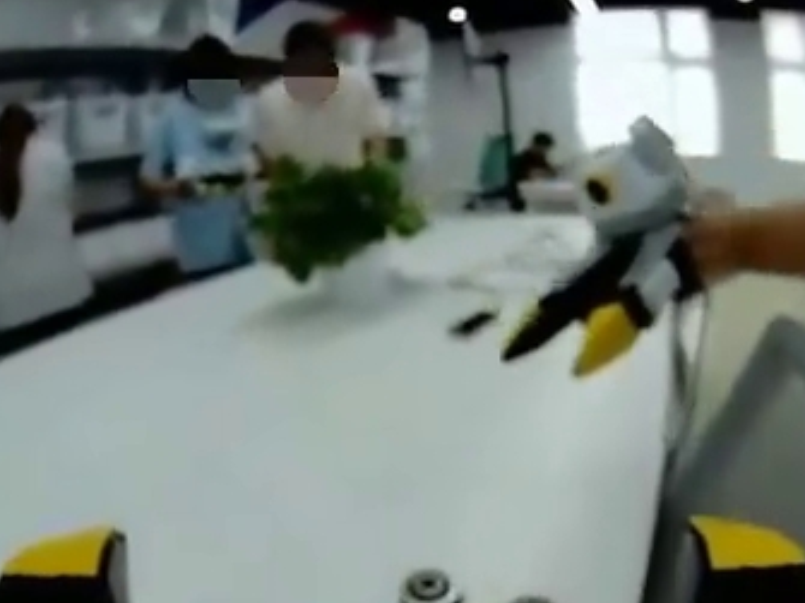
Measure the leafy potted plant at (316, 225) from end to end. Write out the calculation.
Real span ≈ 31.9 cm
Edges: (253, 223), (418, 230)
Apparent span = √((418 − 253)² + (230 − 223)²) = 165 px
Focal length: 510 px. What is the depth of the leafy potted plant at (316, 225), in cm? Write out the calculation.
Depth = focal length × real span / apparent span = 510 × 31.9 / 165 = 98.6 cm
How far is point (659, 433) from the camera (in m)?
0.477
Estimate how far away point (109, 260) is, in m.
2.350
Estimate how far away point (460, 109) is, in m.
5.160
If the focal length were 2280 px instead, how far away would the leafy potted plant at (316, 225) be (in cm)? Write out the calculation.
Depth = focal length × real span / apparent span = 2280 × 31.9 / 165 = 440.8 cm
